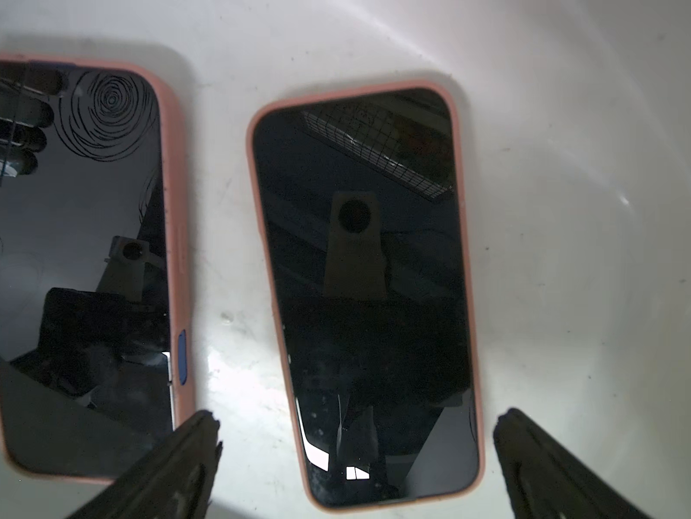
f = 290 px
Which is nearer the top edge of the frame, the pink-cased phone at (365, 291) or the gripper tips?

the pink-cased phone at (365, 291)

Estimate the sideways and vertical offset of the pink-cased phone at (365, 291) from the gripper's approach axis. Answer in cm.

0.2 cm to the right, then 2.7 cm up

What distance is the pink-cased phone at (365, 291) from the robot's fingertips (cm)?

approx 4.2 cm

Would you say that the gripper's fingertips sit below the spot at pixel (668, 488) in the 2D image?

no

